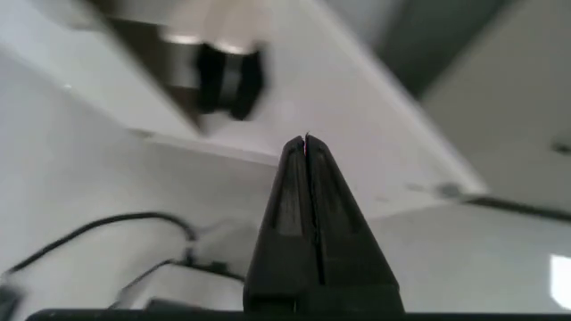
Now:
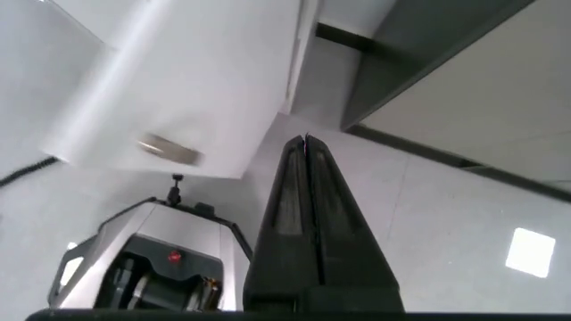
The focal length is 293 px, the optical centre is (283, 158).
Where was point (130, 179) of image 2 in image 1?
[148, 245]
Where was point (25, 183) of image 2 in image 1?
[53, 257]
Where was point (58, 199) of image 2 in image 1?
[82, 270]
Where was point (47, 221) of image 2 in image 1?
[71, 293]
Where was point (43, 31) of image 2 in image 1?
[74, 121]
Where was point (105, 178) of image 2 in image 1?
[125, 246]
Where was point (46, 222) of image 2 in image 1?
[71, 294]
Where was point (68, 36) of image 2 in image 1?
[94, 122]
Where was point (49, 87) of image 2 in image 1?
[77, 168]
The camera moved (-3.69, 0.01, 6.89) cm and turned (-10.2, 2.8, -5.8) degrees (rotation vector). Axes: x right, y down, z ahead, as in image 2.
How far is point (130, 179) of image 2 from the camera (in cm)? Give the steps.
Same point in image 1: (148, 245)
Lens distortion: small
Without the rotation = (148, 245) rotated by (10.2, -2.8, 5.8) degrees = (129, 178)
Disparity in x = 129 - 130 = -1 px, too small to triangulate
Estimated depth ≈ 98.2 cm
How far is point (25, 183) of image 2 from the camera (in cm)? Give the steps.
Same point in image 1: (53, 257)
Lens distortion: small
Without the rotation = (53, 257) rotated by (10.2, -2.8, 5.8) degrees = (32, 180)
Disparity in x = 32 - 25 = 7 px, too small to triangulate
Estimated depth ≈ 95.6 cm
